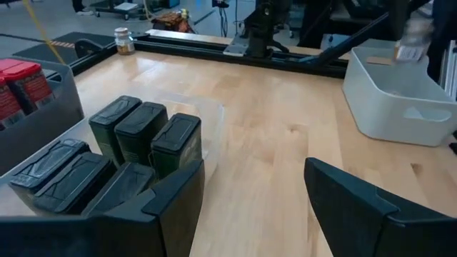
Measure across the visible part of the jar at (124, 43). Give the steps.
Actual size ≈ 6.1 cm
Edges: (122, 28), (126, 54)
Size in the image = √((126 − 122)² + (54 − 28)²) = 26 px
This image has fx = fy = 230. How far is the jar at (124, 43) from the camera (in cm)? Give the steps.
Distance = focal length × actual size / size in the image = 230 × 6.1 / 26 = 54.0 cm
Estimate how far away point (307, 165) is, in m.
0.102
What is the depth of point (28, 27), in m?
3.403
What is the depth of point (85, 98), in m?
0.428
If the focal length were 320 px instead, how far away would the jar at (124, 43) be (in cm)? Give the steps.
Distance = focal length × actual size / size in the image = 320 × 6.1 / 26 = 75.1 cm
